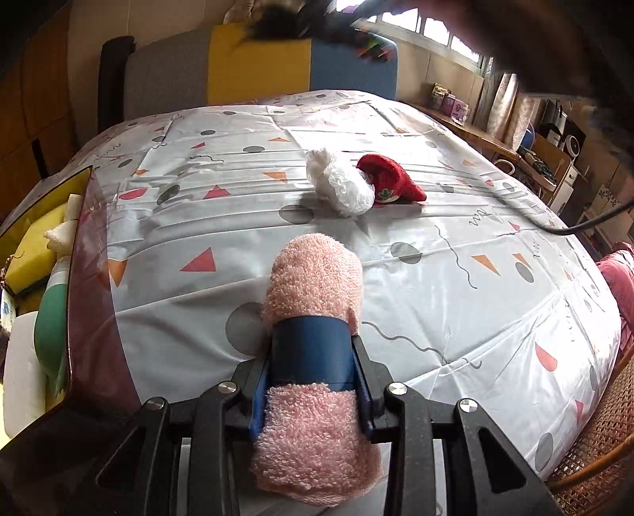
If I'm looking through this camera, how far away is the patterned bed cover at (436, 301), in inches? 6.3
Tell me if the cluttered wooden shelf at (475, 135) is beyond 50 inches from the camera. Return a boolean. False
Tell me if the rolled pink towel at (317, 278) is nearer to the camera than 3 inches. Return a boolean. False
Say whether the red soft toy at (390, 179) sits closer to the lens than point (465, 132) does. Return a boolean. True
